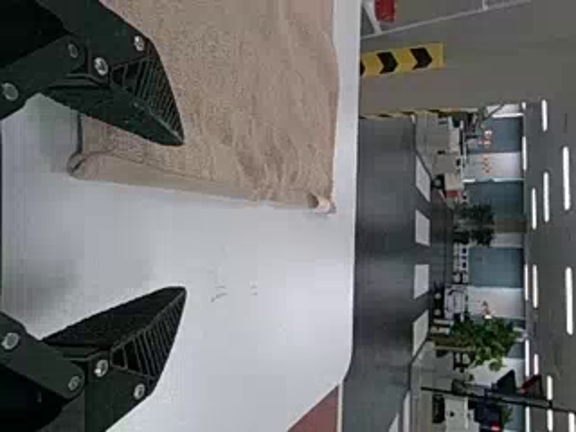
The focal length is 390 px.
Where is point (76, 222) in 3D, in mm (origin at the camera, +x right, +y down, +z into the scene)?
(-98, 3, 194)

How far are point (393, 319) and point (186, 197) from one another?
194.61 inches

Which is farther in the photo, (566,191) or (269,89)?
(566,191)

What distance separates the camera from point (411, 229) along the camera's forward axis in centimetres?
593.0

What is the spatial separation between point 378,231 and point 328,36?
12.507 feet

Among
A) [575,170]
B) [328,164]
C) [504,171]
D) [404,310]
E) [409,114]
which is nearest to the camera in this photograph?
[328,164]

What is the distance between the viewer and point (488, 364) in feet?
25.211

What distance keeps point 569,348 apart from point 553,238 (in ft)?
8.531

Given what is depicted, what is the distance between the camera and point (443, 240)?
34.445 ft

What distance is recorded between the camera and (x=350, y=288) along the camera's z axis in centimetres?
55.1

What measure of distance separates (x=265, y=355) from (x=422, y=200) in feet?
23.433

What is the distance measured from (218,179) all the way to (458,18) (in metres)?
2.205

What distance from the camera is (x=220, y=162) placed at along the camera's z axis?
0.269 m

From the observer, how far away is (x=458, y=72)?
2.151 metres

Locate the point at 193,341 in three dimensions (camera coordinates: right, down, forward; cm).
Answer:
(-6.1, 8.2, 26.2)

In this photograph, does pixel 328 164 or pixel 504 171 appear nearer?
pixel 328 164

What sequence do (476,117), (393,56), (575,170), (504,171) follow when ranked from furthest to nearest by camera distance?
(504,171)
(476,117)
(575,170)
(393,56)

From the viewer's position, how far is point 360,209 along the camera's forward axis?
352.8 cm

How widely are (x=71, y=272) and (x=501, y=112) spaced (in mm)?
13718

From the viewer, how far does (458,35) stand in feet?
6.471

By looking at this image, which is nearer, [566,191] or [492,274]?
[566,191]

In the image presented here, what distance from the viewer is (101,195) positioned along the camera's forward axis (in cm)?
20.5

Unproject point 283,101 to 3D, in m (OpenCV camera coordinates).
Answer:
(-0.003, -0.102, 0.352)
